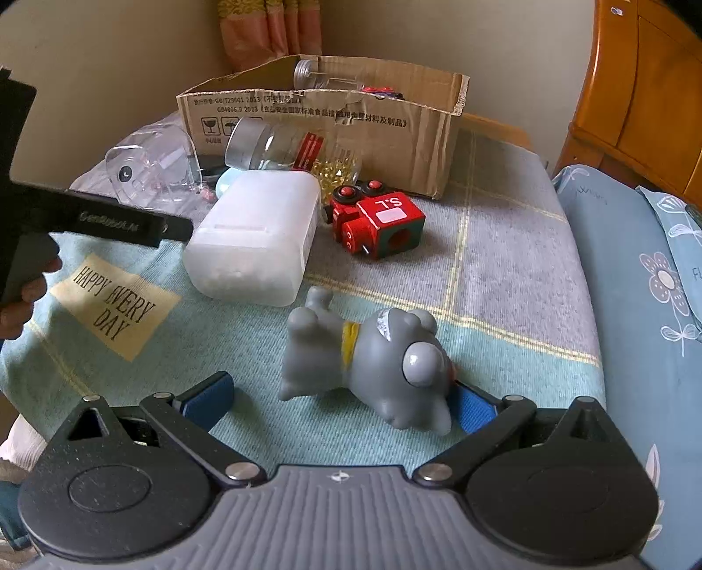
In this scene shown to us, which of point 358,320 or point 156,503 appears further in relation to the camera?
point 358,320

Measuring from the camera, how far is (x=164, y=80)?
0.53 metres

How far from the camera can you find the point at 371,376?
0.12 meters

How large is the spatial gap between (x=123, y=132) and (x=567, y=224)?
778 millimetres

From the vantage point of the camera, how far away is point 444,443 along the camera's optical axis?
13.8 cm

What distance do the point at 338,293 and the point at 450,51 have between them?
2.989 ft

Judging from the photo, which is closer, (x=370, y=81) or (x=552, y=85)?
(x=370, y=81)

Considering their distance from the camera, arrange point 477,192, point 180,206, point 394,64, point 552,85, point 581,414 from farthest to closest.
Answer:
point 552,85 > point 394,64 > point 477,192 > point 180,206 > point 581,414

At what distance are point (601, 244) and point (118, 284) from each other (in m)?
0.62

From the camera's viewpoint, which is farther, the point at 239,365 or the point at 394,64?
the point at 394,64

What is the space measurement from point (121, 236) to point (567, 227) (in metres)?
0.35

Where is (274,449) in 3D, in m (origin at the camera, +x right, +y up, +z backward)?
(-0.032, -0.067, -0.134)

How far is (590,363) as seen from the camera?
0.534 ft

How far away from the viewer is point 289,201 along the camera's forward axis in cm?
18.3

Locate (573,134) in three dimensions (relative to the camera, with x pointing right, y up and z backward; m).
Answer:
(0.547, 0.398, -0.565)

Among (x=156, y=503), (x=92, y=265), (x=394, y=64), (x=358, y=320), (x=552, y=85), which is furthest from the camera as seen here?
(x=552, y=85)

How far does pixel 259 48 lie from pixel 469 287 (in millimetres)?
759

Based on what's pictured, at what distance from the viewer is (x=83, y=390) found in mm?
141

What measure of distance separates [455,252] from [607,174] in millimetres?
743

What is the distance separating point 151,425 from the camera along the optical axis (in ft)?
0.24

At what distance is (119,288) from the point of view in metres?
0.19

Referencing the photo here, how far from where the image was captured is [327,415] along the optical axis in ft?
0.48

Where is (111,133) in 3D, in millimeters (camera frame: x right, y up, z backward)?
(-480, 341, -475)
